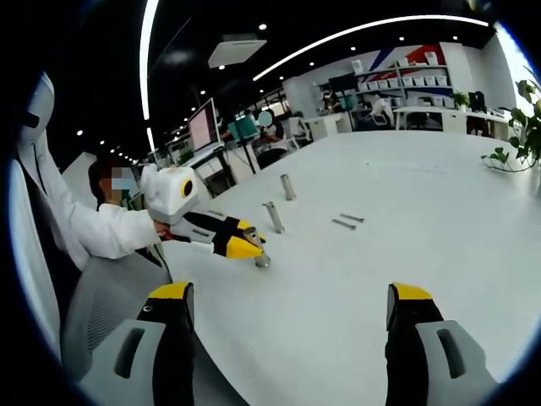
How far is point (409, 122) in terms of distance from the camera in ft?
9.236

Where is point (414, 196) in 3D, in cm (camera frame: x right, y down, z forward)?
(26.8, -2.0, 28.9)

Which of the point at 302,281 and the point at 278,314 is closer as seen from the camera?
the point at 278,314

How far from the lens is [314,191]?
0.454 meters

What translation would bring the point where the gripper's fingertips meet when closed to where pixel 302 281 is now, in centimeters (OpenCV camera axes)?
(2.4, 3.8, 10.1)

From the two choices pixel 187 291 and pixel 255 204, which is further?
pixel 255 204

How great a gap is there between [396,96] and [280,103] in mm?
3617

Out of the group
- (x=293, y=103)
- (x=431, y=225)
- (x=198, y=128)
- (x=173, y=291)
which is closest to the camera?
(x=173, y=291)

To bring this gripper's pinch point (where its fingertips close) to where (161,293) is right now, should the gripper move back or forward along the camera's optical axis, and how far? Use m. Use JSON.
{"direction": "back", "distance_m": 0.046}

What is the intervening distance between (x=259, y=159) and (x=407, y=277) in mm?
2580

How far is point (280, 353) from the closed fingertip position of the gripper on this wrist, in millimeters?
95

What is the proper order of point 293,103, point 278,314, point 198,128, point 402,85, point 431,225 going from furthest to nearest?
1. point 293,103
2. point 402,85
3. point 198,128
4. point 431,225
5. point 278,314

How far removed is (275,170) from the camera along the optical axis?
2.453 ft

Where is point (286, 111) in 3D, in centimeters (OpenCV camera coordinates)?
(18.2, -311.2, 526.8)

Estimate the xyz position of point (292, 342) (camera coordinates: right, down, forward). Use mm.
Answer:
(12, 145, 152)

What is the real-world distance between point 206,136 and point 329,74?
5.392 m

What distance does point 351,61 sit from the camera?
143.77 inches

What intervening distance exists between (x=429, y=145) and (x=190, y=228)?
79.4 centimetres

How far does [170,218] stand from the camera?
20.2cm

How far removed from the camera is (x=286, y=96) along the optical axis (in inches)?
201.85

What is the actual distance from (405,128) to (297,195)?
3845 mm

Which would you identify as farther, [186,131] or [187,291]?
[186,131]

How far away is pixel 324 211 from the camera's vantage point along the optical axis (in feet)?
1.180

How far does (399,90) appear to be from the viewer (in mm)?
3157

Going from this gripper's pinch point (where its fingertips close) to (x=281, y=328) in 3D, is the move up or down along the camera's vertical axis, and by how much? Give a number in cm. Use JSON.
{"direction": "down", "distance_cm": 7.8}

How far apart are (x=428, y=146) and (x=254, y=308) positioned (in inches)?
29.73

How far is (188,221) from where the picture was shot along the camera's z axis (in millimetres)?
242
